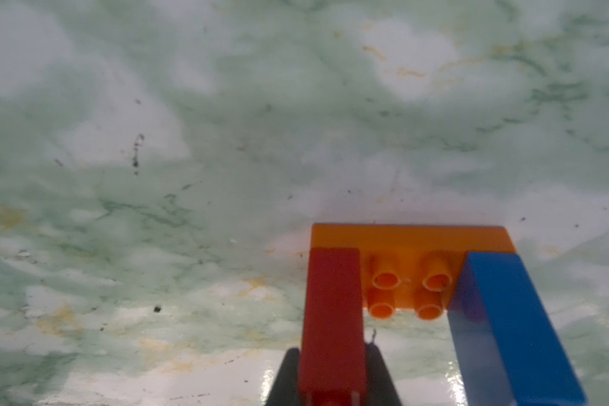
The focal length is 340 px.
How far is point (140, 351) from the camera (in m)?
0.162
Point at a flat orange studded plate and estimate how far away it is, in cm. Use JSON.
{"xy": [408, 236], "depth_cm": 10.3}
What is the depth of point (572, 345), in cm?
14.8
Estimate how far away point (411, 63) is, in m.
0.079
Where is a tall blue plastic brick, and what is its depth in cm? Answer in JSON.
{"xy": [511, 322], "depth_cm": 8.1}
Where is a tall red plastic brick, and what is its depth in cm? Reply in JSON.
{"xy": [330, 309], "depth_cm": 8.5}
